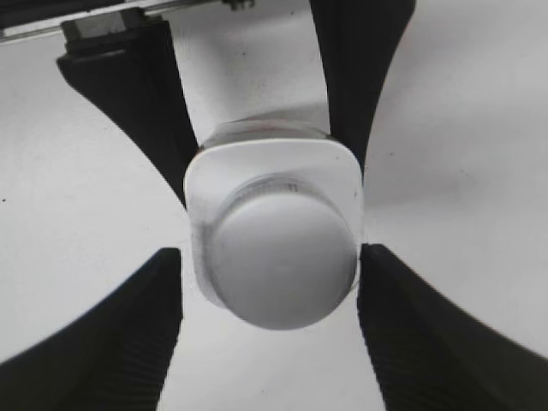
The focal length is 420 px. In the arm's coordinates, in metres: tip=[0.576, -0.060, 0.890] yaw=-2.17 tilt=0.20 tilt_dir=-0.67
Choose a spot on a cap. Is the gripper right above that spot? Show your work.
Cap: at (282, 265)
Going straight down, the gripper lands at: (271, 278)
Error right in the picture ≈ 0.002 m
Error up in the picture ≈ 0.012 m
Picture right, in the arm's axes = (cos(yaw), sin(yaw)) = (cos(-2.17), sin(-2.17)) = (-0.564, -0.826)
Picture up, in the arm's axes = (-sin(yaw), cos(yaw)) = (0.826, -0.564)
Move = error right × picture right + error up × picture up = 0.002 × (-0.564, -0.826) + 0.012 × (0.826, -0.564) = (0.009, -0.008) m
Target = tip + move = (0.576, -0.060) + (0.009, -0.008) = (0.585, -0.068) m
Length of the move = √(0.009² + (-0.008)²) = 0.012 m
Lined up (within 0.02 m)? 0.012 < 0.02, so yes
